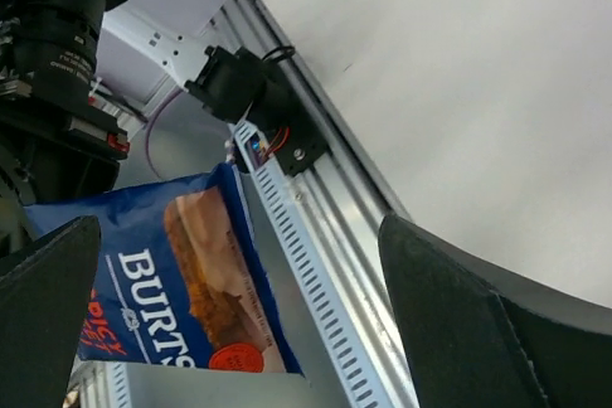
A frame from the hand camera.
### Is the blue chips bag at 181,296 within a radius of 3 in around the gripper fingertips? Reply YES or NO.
NO

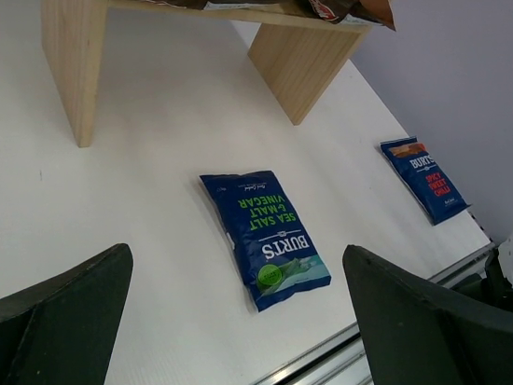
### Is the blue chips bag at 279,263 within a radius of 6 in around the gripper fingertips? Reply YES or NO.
NO

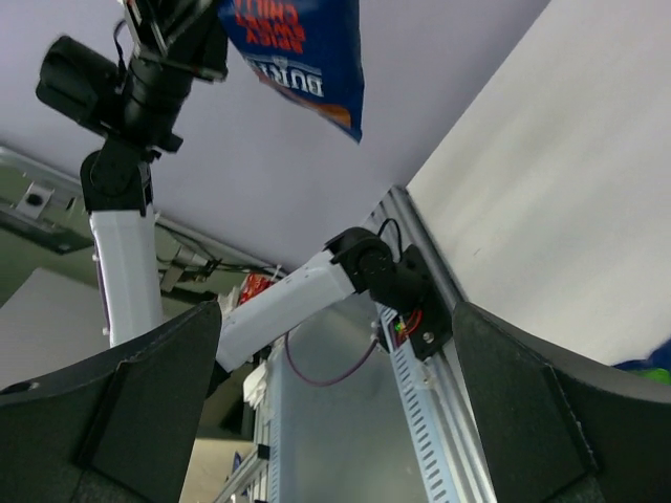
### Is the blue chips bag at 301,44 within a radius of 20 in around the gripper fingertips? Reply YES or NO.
YES

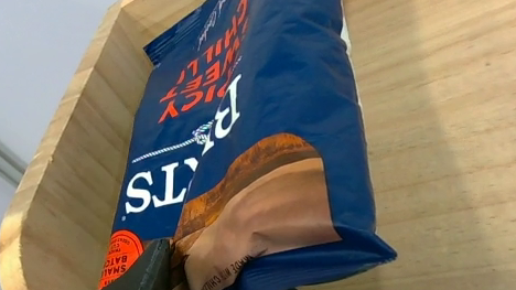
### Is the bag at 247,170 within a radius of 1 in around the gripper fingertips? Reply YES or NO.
NO

